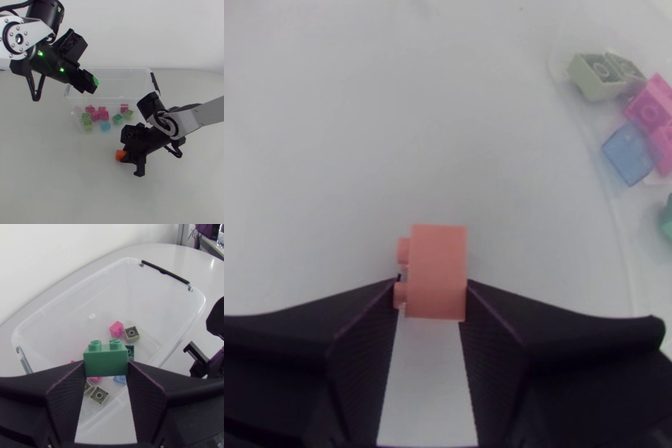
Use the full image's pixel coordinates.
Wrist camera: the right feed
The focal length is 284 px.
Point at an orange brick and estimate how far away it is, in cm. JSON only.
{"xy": [436, 270], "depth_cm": 9.2}
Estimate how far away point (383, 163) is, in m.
0.14
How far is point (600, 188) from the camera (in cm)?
14.5
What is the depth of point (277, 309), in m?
0.11
